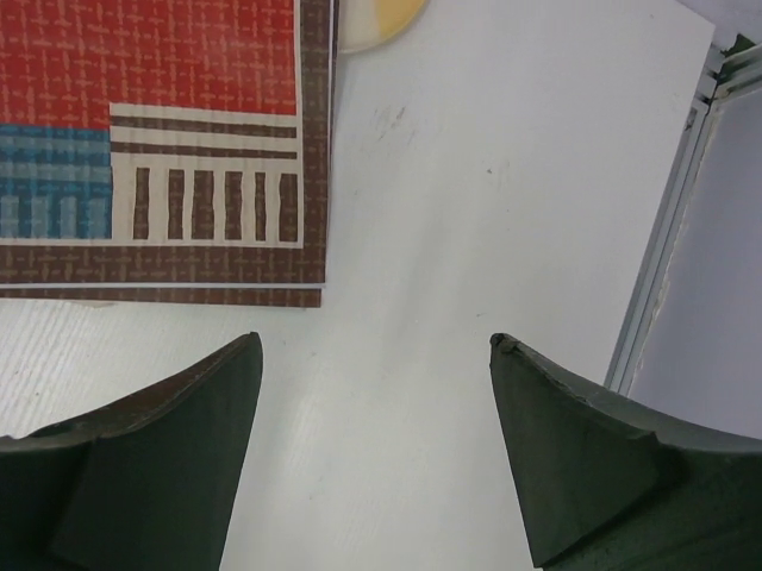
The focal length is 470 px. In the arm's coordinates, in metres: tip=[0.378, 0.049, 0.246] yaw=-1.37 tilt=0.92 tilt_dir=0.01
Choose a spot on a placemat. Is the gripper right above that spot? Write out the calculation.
Placemat: pixel (179, 143)
Going straight down, the gripper lands at: (308, 309)
Gap right in the image ≈ -0.099 m
Gap up in the image ≈ 0.128 m
Image right, in the arm's axes = (cos(yaw), sin(yaw)) = (cos(-1.37), sin(-1.37)) = (0.199, -0.980)
Image up, in the arm's axes = (-sin(yaw), cos(yaw)) = (0.980, 0.199)
Move = gap right × image right + gap up × image up = -0.099 × (0.199, -0.980) + 0.128 × (0.980, 0.199) = (0.106, 0.122) m
Goal = tip + move = (0.378, 0.049) + (0.106, 0.122) = (0.484, 0.171) m
Distance to move = √(0.106² + 0.122²) = 0.162 m
Lined up (within 0.02 m)? 0.162 ≥ 0.02, so no
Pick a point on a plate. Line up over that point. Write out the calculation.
Plate: pixel (381, 18)
Going straight down, the gripper lands at: (308, 309)
Gap right in the image ≈ 0.059 m
Gap up in the image ≈ 0.243 m
Image right, in the arm's axes = (cos(yaw), sin(yaw)) = (cos(-1.37), sin(-1.37)) = (0.199, -0.980)
Image up, in the arm's axes = (-sin(yaw), cos(yaw)) = (0.980, 0.199)
Move = gap right × image right + gap up × image up = 0.059 × (0.199, -0.980) + 0.243 × (0.980, 0.199) = (0.250, -0.009) m
Goal = tip + move = (0.378, 0.049) + (0.250, -0.009) = (0.628, 0.040) m
Distance to move = √(0.250² + (-0.009)²) = 0.250 m
Already lined up (within 0.02 m)? 0.250 ≥ 0.02, so no
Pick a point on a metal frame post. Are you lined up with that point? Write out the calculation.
Metal frame post: pixel (655, 270)
Going straight down, the gripper lands at: (308, 309)
Gap right in the image ≈ 0.355 m
Gap up in the image ≈ 0.036 m
Image right, in the arm's axes = (cos(yaw), sin(yaw)) = (cos(-1.37), sin(-1.37)) = (0.199, -0.980)
Image up, in the arm's axes = (-sin(yaw), cos(yaw)) = (0.980, 0.199)
Move = gap right × image right + gap up × image up = 0.355 × (0.199, -0.980) + 0.036 × (0.980, 0.199) = (0.106, -0.341) m
Goal = tip + move = (0.378, 0.049) + (0.106, -0.341) = (0.484, -0.292) m
Distance to move = √(0.106² + (-0.341)²) = 0.357 m
Lined up (within 0.02 m)? 0.357 ≥ 0.02, so no
